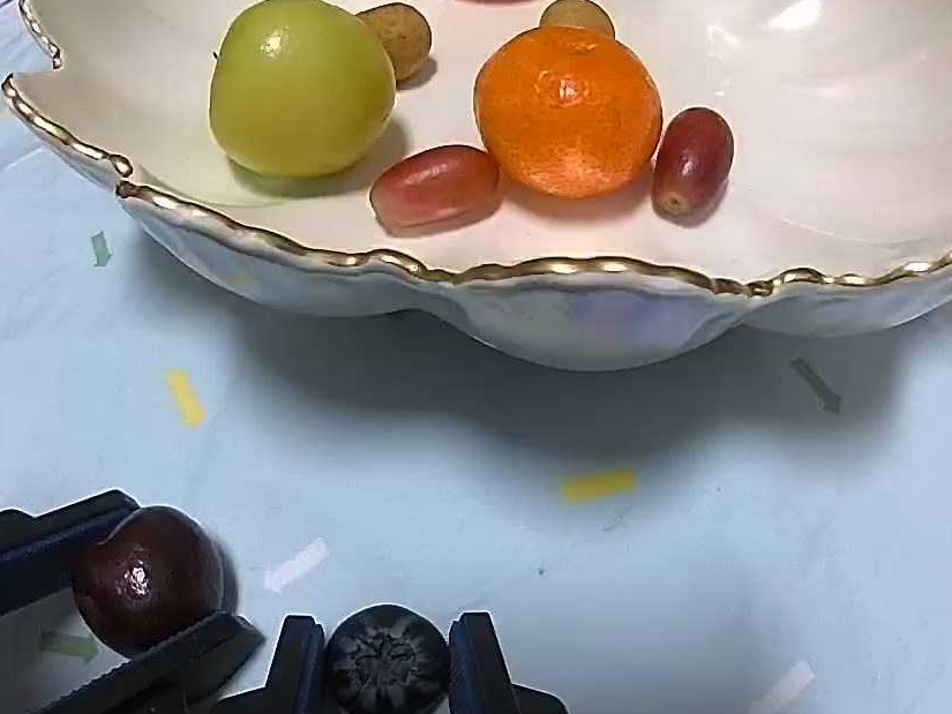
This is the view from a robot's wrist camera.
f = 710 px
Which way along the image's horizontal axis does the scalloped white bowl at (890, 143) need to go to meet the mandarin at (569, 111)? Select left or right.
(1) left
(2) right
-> 1
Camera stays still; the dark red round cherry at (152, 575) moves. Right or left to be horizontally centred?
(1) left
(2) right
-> 2
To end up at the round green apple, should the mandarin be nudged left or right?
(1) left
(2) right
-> 1
